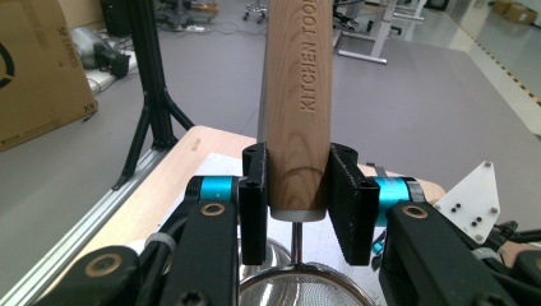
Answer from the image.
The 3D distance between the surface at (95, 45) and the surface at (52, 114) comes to 0.73 m.
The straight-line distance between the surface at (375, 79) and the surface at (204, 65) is 1.52 m.
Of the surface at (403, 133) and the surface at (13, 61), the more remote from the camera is the surface at (403, 133).
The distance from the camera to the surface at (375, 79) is 2.49 m.
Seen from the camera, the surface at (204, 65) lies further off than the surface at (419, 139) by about 0.55 m.
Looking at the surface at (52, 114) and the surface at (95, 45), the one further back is the surface at (95, 45).
